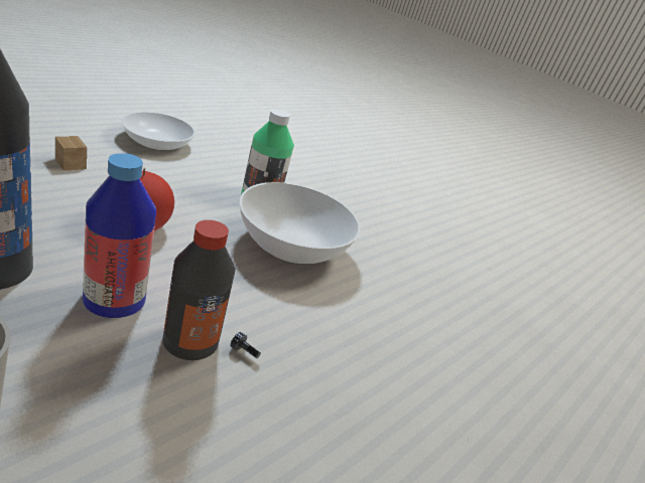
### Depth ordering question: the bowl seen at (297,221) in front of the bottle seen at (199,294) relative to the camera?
No

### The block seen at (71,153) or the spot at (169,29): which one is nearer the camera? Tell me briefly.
Looks like the block seen at (71,153).

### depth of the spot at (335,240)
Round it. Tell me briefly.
75 cm.

